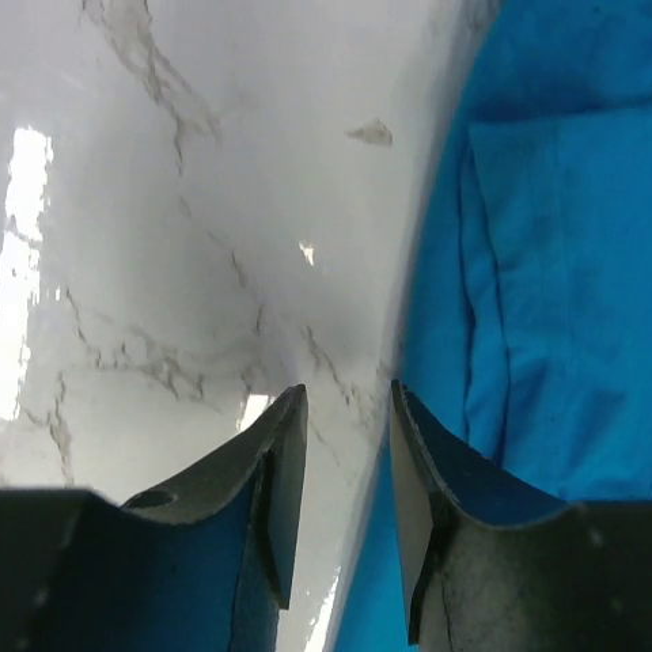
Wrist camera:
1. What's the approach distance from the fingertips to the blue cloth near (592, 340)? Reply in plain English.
Still 2.8 centimeters.
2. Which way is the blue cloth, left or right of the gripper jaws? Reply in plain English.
My answer: right.
